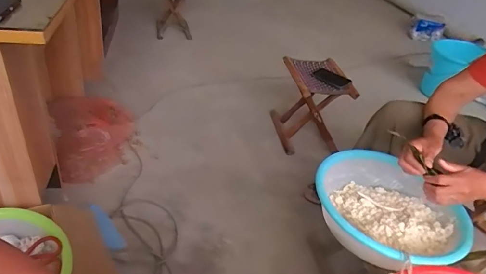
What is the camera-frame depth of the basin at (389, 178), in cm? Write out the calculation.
Opposite edges: (320, 163), (459, 261)
Actual size across the line of sight ≈ 46.2 cm
Apparent size = √((459 - 320)² + (261 - 163)²) = 170 px
Focal length ≈ 350 px
Distance = focal length × actual size / apparent size = 350 × 46.2 / 170 = 95.1 cm
